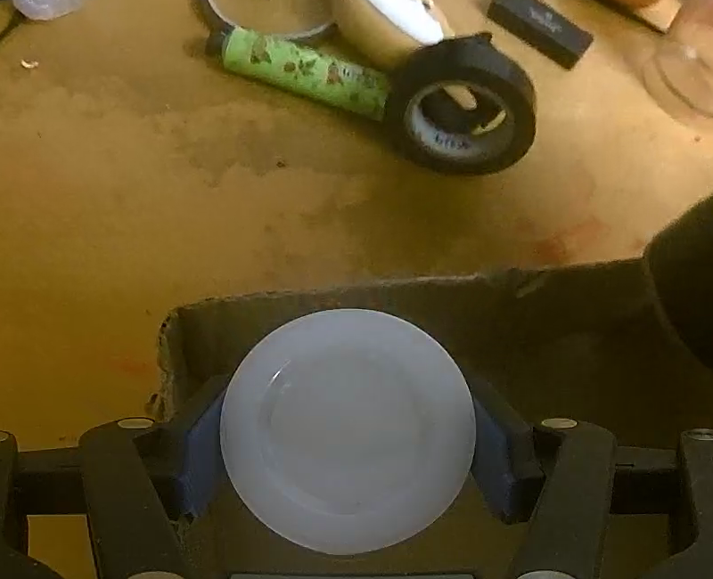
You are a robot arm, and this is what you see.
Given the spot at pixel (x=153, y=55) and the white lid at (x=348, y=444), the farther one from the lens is the spot at pixel (x=153, y=55).
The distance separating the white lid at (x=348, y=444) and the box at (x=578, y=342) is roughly 0.19 metres.
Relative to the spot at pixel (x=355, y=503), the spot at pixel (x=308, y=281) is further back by 0.17 metres.
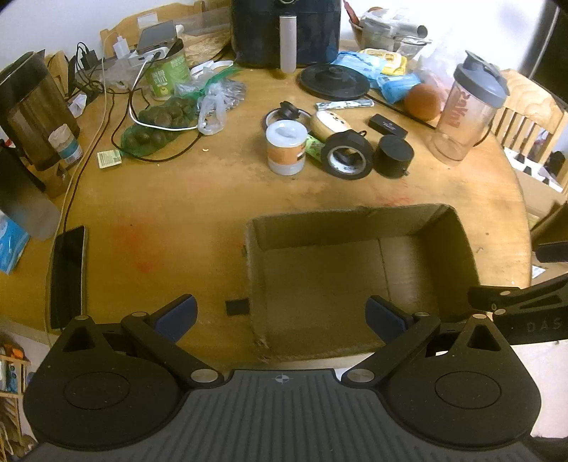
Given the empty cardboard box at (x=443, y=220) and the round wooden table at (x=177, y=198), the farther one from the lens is the round wooden table.
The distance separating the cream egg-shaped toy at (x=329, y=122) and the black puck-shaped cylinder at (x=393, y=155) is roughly 0.11 metres.
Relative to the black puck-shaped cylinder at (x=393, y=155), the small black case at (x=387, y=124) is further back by 0.07 metres.
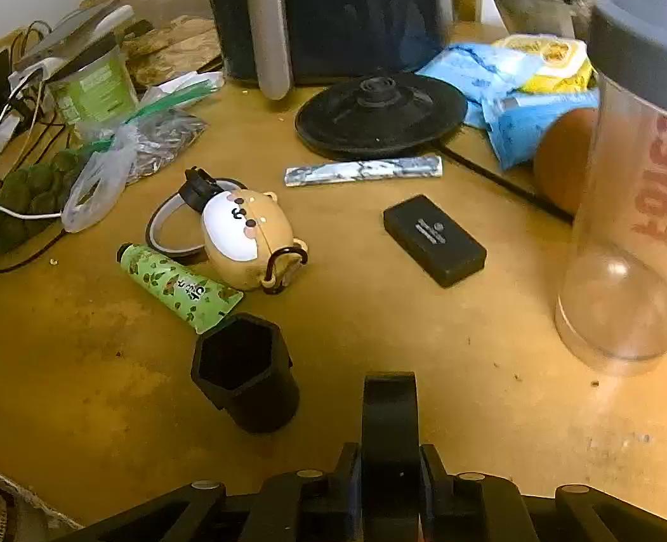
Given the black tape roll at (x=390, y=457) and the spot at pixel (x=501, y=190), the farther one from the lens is the spot at pixel (x=501, y=190).
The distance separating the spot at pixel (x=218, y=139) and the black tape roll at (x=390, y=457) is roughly 0.40 metres.
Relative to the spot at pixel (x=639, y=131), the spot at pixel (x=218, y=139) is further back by 0.32 metres.
